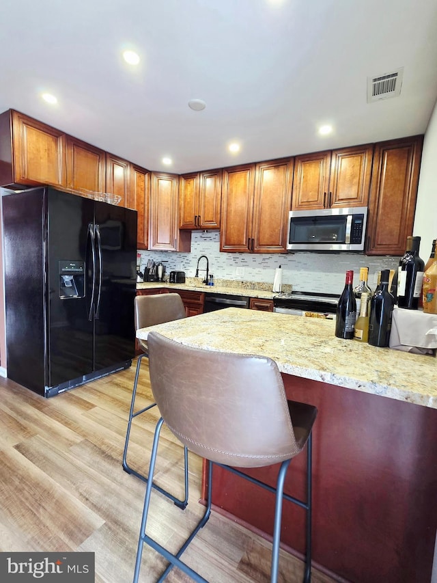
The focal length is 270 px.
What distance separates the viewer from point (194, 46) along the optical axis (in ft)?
5.03

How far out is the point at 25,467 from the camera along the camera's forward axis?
5.13 feet

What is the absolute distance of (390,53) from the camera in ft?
5.01

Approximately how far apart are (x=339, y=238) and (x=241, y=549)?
8.35 ft

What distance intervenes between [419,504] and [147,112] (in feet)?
9.26

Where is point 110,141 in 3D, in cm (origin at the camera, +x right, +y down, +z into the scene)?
(-113, -155, 279)

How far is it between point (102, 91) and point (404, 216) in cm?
275

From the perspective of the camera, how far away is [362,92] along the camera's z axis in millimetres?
1876

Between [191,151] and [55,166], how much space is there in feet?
4.50

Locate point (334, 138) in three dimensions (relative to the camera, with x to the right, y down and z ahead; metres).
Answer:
(1.10, -1.44, 2.53)

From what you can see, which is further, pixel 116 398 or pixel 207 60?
pixel 116 398

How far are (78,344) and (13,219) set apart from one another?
4.15 ft

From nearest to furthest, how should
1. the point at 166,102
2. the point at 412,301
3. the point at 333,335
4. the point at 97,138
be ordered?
the point at 412,301 → the point at 333,335 → the point at 166,102 → the point at 97,138

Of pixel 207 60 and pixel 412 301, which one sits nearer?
pixel 412 301

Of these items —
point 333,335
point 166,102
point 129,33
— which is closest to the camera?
point 333,335

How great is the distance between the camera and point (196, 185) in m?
3.67

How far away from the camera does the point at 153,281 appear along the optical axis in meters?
3.95

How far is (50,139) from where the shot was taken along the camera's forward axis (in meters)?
2.50

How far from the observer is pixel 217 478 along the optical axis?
129cm

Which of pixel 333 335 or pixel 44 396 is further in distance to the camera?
pixel 44 396

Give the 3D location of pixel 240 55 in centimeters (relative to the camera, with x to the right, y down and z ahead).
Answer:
(13, -139, 159)

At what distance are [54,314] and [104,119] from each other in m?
1.73

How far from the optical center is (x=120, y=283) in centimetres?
282
